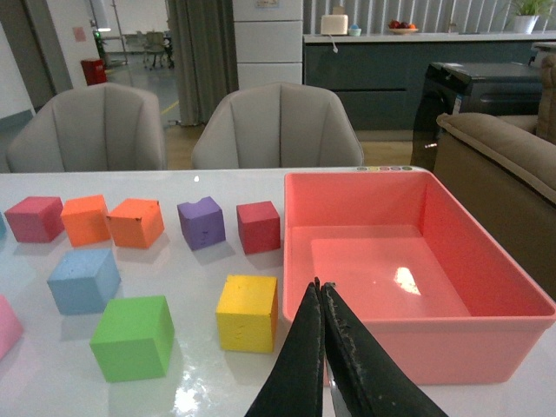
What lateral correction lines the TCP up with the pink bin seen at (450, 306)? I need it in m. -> Right: 0.215 m.
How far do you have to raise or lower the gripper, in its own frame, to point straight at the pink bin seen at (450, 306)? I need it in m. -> Down: 0.260 m.
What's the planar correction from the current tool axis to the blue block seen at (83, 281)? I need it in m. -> Left: 0.251 m, down: 0.218 m.
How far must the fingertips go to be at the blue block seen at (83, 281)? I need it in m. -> 0.416 m.
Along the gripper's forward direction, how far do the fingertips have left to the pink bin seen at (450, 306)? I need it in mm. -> 252 mm.
